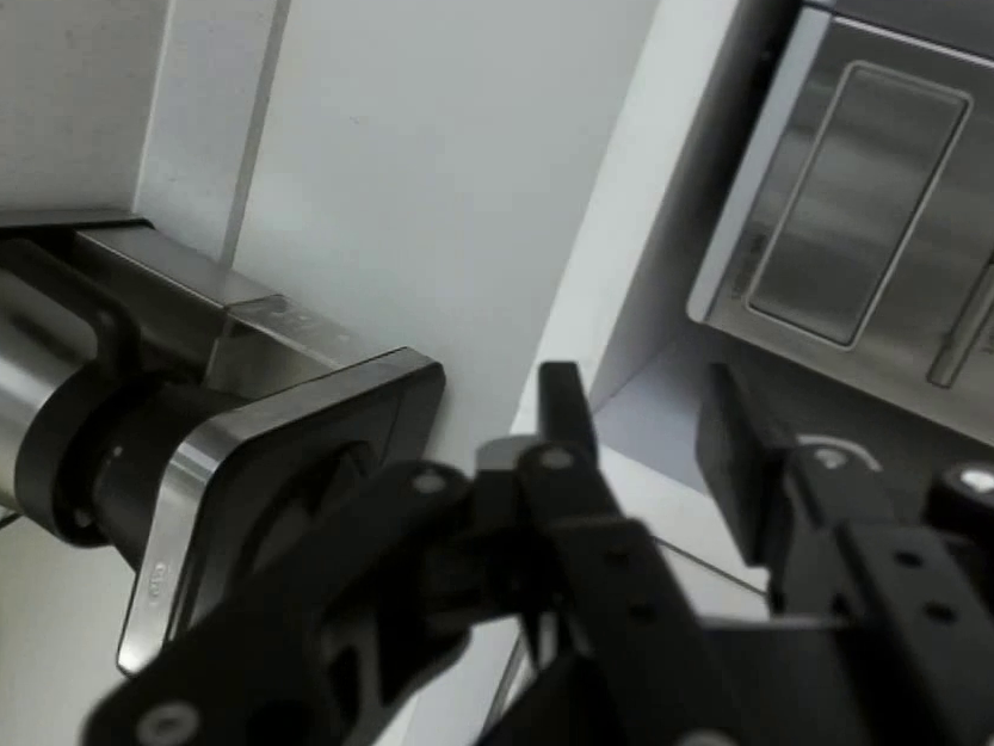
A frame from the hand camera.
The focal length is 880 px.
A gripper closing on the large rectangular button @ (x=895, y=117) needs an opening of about 29 millimetres.
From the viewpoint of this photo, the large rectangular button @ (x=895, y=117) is 220 millimetres away.
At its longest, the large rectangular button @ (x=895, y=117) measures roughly 69 millimetres.
